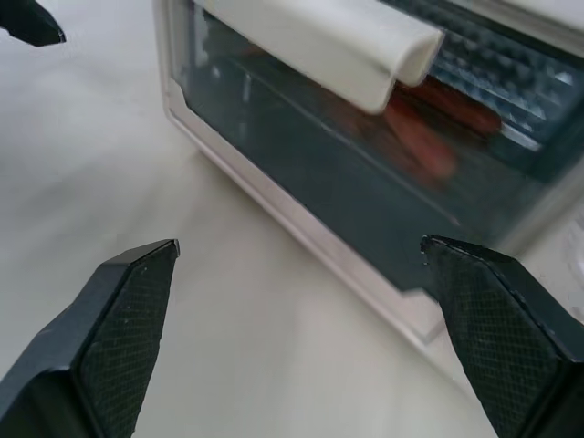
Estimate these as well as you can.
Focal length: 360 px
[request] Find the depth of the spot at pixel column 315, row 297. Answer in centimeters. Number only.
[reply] 24.0
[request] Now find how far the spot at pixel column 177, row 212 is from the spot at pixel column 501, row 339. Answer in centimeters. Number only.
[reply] 24.4
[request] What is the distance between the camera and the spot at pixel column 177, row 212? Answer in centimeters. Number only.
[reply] 27.5
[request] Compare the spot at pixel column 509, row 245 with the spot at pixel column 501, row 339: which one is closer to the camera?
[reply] spot at pixel column 501, row 339
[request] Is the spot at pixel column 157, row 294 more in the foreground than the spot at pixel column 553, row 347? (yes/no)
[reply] no
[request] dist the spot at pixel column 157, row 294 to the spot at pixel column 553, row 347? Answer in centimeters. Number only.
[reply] 7.9
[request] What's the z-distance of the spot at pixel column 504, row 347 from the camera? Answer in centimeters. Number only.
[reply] 6.7
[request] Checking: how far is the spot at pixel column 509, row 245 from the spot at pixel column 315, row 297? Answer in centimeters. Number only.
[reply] 12.4
